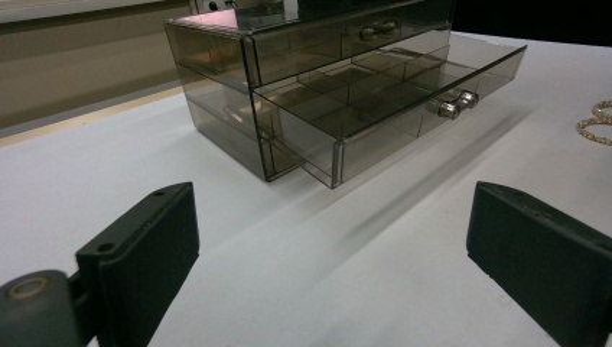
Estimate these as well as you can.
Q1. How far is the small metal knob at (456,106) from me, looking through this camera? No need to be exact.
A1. about 21 cm

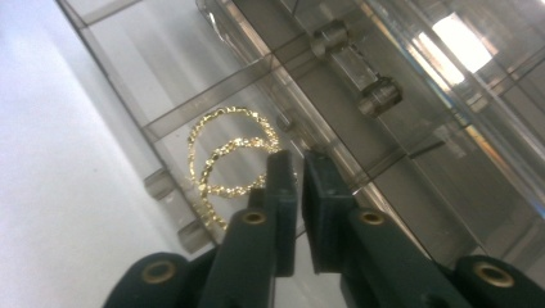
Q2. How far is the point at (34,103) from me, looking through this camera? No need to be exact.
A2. about 16 cm

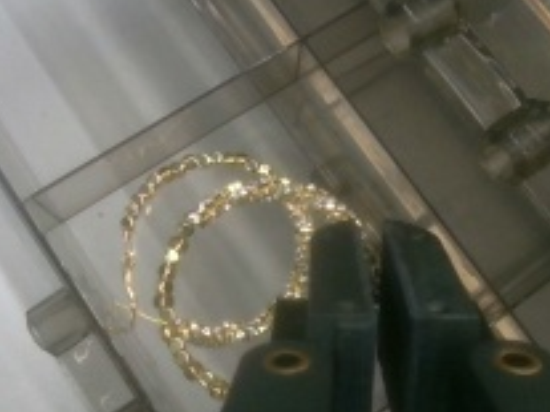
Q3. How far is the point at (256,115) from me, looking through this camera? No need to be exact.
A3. about 18 cm

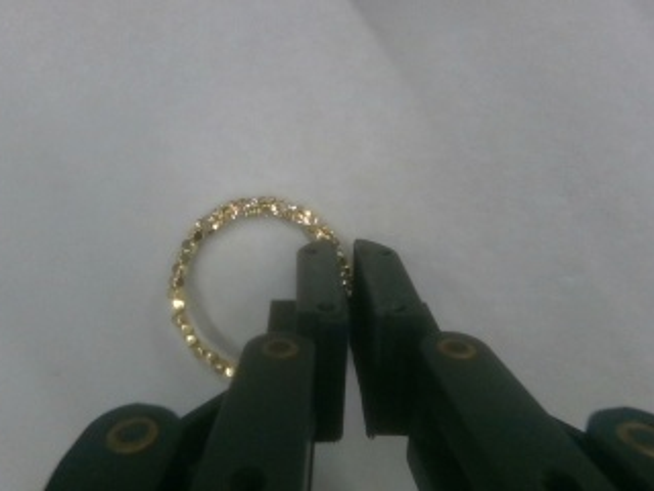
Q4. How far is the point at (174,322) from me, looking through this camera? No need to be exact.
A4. about 11 cm

